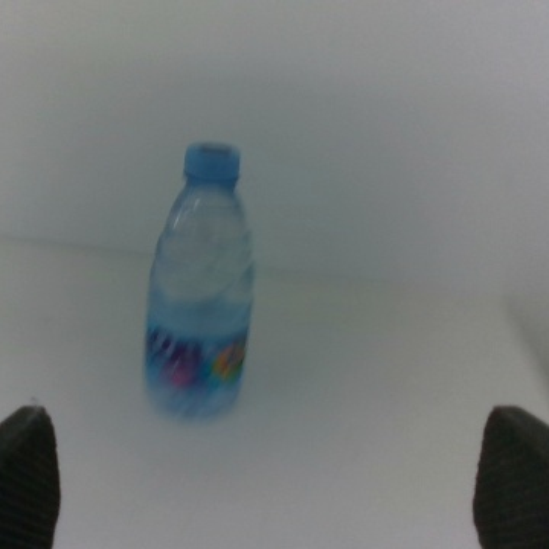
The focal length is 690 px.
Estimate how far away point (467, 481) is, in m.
0.429
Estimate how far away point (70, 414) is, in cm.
43.5
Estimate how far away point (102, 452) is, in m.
0.407
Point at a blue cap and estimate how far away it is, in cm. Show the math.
Location: (209, 159)
Endpoints: (184, 159), (237, 165)
Size in pixels = sqrt((237 - 184)^2 + (165 - 159)^2) = 53 px
Physical size ≈ 3.0 cm
Distance from the camera = focal length * physical size / size in pixels = 690 * 3.0 / 53 = 39.1 cm
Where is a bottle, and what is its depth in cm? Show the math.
Location: (199, 296)
Endpoints: (192, 417), (210, 143)
Size in pixels = sqrt((210 - 192)^2 + (417 - 143)^2) = 275 px
Physical size ≈ 17.1 cm
Distance from the camera = focal length * physical size / size in pixels = 690 * 17.1 / 275 = 42.9 cm
